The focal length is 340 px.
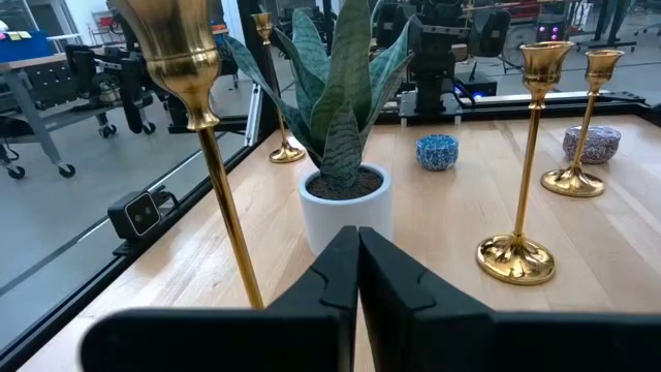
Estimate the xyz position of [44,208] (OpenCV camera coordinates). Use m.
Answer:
(-2.141, 0.185, 2.508)

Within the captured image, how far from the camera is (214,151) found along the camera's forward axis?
0.426ft

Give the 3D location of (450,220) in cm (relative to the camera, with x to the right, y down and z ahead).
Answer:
(14.1, 4.3, 38.9)

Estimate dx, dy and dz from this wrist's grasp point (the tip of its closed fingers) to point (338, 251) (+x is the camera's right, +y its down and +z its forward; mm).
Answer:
(-8, -1, -25)

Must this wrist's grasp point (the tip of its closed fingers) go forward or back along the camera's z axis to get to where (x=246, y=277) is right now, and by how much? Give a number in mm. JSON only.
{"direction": "forward", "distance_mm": 50}

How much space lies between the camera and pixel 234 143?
2.356 feet

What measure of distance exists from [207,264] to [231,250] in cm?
3.1

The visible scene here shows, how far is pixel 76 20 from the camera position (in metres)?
3.60

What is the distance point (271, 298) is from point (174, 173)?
9.206ft

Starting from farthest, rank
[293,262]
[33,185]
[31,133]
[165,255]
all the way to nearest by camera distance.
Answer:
[31,133] > [33,185] > [165,255] > [293,262]

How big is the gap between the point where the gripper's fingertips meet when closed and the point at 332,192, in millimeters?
222

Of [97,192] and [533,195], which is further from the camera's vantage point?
[97,192]

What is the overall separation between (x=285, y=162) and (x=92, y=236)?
2.06 metres

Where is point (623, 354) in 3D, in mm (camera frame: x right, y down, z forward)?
(31, 18, 35)

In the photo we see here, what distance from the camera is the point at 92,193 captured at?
8.671 ft

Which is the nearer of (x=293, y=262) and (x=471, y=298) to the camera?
(x=471, y=298)

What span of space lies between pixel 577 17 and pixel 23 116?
6750 mm

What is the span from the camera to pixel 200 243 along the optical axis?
1.337 feet

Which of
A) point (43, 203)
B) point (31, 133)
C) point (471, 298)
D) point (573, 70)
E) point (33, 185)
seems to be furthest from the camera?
point (573, 70)

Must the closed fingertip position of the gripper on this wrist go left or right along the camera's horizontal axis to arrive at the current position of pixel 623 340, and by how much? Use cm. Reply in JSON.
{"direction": "right", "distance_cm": 2.0}

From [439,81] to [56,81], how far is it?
3.99 m

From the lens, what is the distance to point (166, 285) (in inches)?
13.58

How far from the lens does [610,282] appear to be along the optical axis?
28.1cm

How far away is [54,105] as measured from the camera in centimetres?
333.5

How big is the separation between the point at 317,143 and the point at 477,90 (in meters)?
2.55

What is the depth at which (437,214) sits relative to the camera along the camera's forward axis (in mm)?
403

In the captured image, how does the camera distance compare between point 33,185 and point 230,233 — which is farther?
point 33,185
